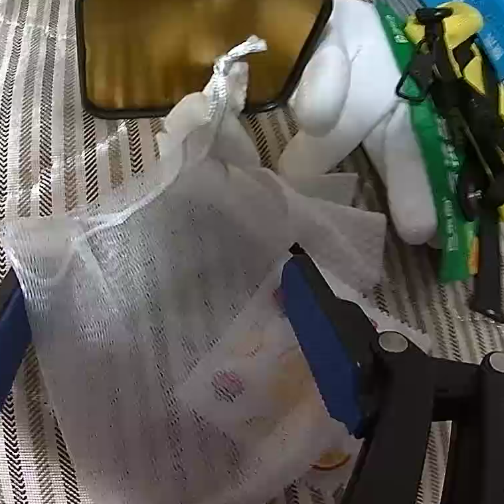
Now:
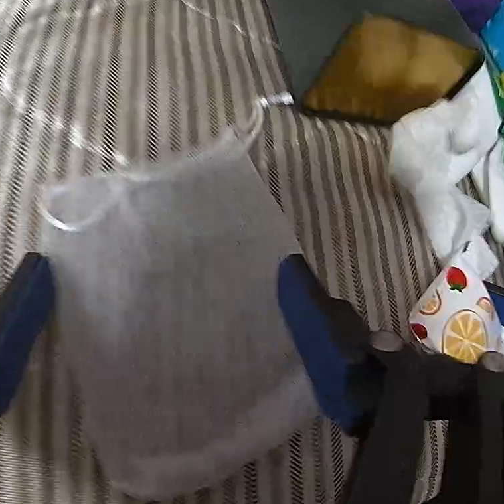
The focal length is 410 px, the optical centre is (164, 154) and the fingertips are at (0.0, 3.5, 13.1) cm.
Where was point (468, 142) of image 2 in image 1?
[319, 112]
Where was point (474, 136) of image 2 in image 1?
[327, 102]
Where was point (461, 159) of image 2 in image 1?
[319, 138]
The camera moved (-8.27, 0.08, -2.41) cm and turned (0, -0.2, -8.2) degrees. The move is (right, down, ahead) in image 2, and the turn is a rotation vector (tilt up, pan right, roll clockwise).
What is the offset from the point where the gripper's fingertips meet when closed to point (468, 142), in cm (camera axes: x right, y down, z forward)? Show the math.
Match in image 1: (319, 112)
Lens distortion: too large to triangulate
Depth: about 14.4 cm
Right of the camera: about 13.4 cm
Down from the camera: about -0.6 cm
Offset = (right, down, depth) - fingertips = (13.4, -0.6, 14.4) - (0.0, 3.5, 13.1) = (13.4, -4.1, 1.3) cm
Between the fingers? no
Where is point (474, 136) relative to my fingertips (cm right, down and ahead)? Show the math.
Match in image 1: (327, 102)
Lens distortion: too large to triangulate
Depth: about 14.3 cm
Right of the camera: about 13.7 cm
Down from the camera: about -0.8 cm
Offset = (right, down, depth) - fingertips = (13.7, -0.8, 14.3) - (0.0, 3.5, 13.1) = (13.7, -4.3, 1.2) cm
Between the fingers? no
